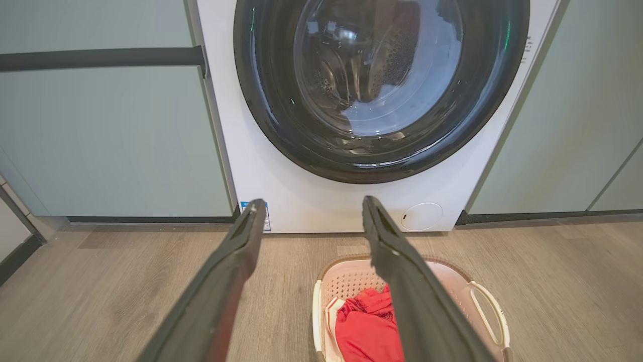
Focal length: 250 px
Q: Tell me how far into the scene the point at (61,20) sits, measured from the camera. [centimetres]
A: approx. 37.9 centimetres
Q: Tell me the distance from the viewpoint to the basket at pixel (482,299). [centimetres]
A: approx. 41.6 centimetres
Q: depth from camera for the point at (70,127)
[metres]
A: approx. 0.490 metres
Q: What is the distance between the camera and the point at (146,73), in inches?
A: approx. 17.2 inches
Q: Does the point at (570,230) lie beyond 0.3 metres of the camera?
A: yes
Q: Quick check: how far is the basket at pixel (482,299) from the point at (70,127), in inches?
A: approx. 33.9 inches
